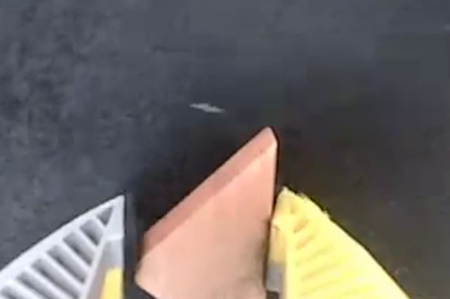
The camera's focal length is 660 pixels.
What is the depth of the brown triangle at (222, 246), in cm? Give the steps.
True size ≈ 2.3 cm
Endpoints: (142, 241), (266, 250)
Size in the image = √((266 − 142)² + (250 − 241)²) = 124 px
Depth = focal length × true size / size in the image = 660 × 2.3 / 124 = 12.2 cm
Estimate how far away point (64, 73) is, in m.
0.11
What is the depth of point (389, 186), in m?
0.12
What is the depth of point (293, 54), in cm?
11.3
